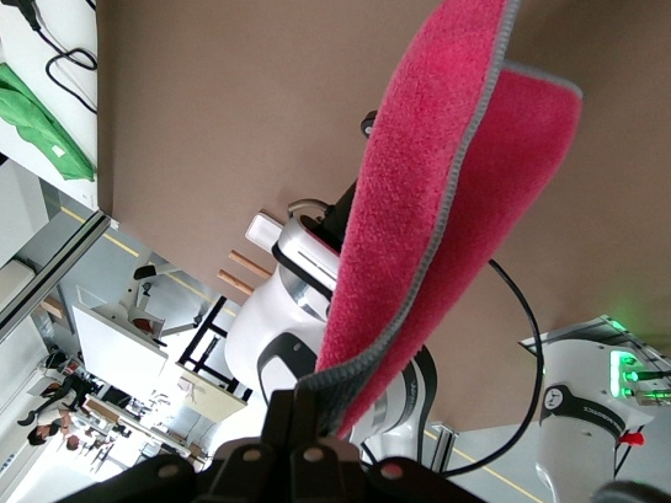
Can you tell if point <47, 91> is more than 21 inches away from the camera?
yes

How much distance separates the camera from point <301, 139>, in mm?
777

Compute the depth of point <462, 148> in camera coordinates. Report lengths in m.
0.176

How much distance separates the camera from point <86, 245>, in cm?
139.4

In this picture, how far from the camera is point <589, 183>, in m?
0.617

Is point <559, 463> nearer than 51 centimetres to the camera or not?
no

